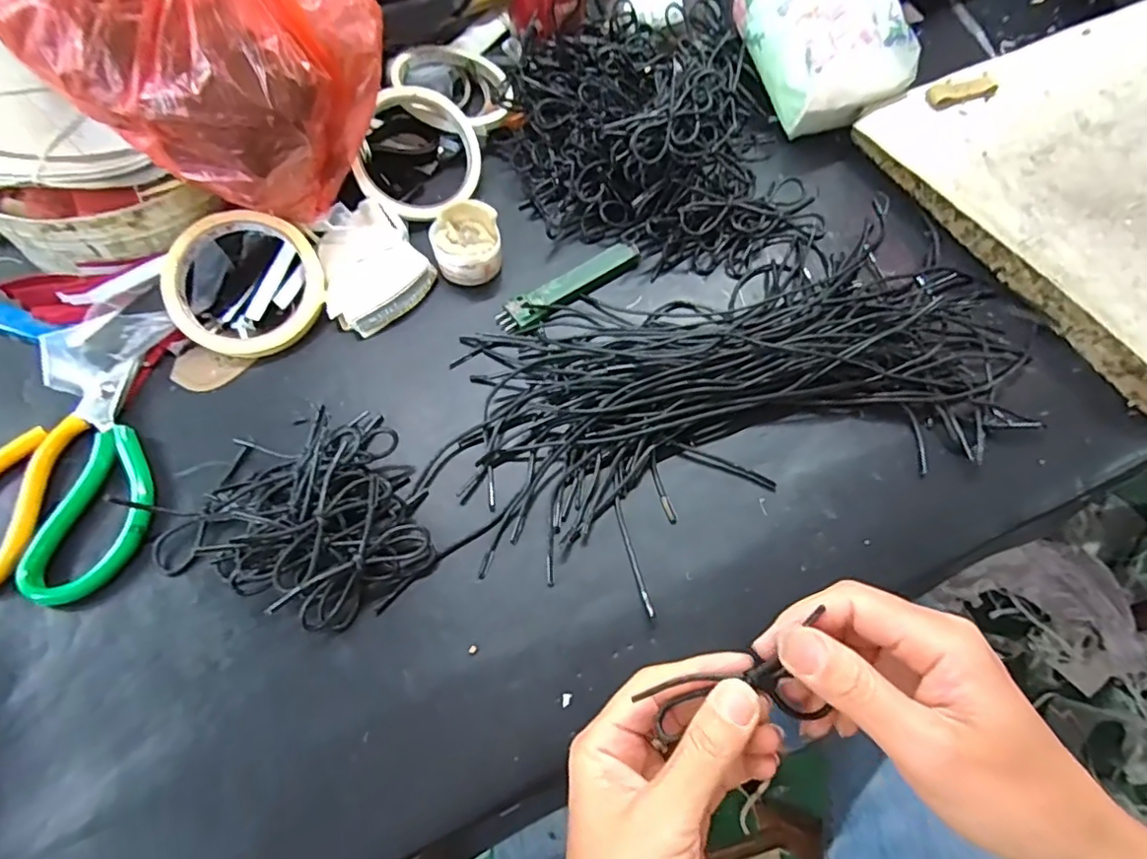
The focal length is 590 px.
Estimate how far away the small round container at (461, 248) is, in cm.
40.2
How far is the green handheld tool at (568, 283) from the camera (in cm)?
40.1
